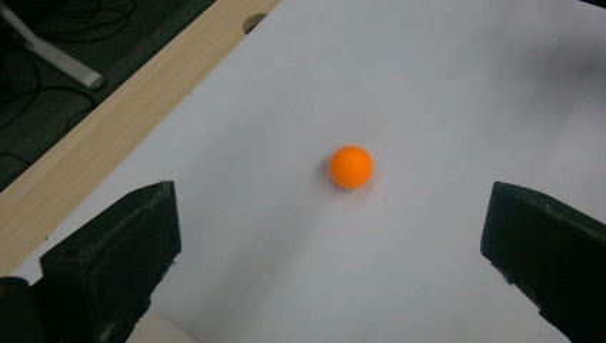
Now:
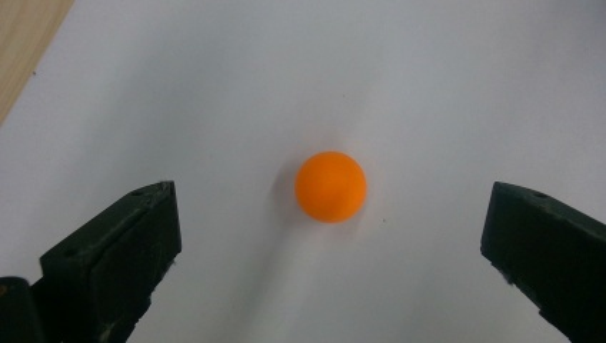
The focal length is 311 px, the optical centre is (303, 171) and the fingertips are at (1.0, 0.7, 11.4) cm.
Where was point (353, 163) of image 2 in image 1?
[365, 155]
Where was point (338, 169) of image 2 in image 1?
[355, 155]
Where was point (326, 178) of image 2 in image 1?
[346, 161]
